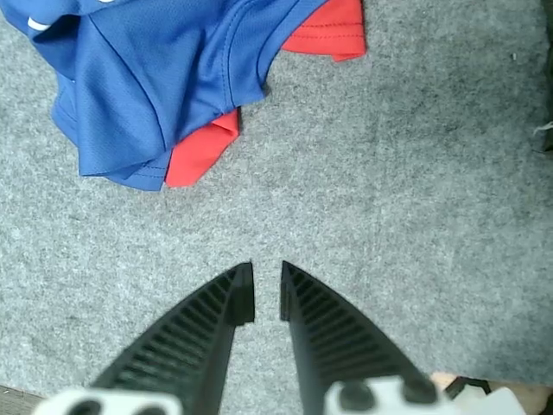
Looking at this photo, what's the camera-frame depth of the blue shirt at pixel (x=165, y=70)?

22 centimeters

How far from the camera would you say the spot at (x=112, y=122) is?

22 centimeters

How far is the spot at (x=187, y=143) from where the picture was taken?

25 centimeters

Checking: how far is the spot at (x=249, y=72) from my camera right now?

24 centimeters

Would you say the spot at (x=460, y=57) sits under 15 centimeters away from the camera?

No

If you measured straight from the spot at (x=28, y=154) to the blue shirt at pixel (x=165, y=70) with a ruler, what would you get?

15 centimeters

